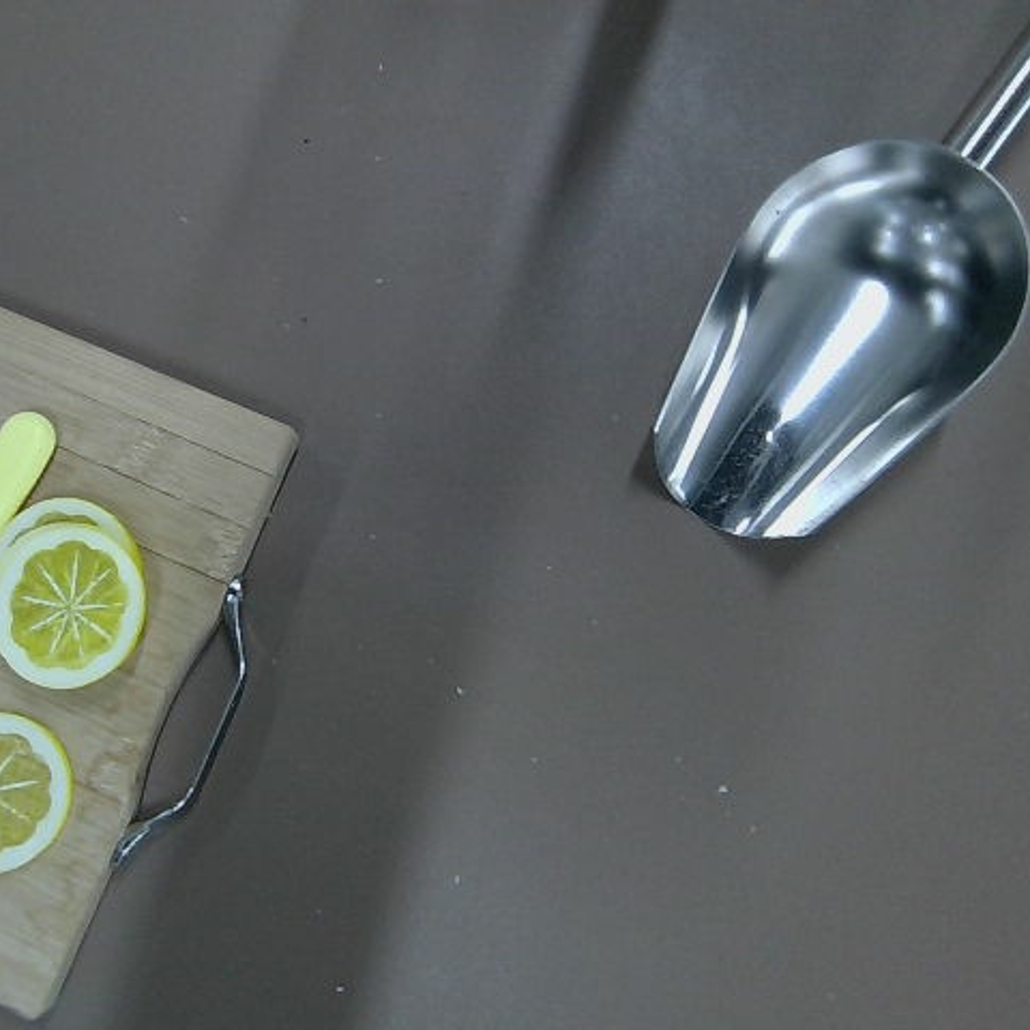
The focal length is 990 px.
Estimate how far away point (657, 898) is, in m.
0.365
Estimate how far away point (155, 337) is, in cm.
40.6
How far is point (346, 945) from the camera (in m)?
0.372
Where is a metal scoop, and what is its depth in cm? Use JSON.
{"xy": [844, 344], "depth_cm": 35.4}
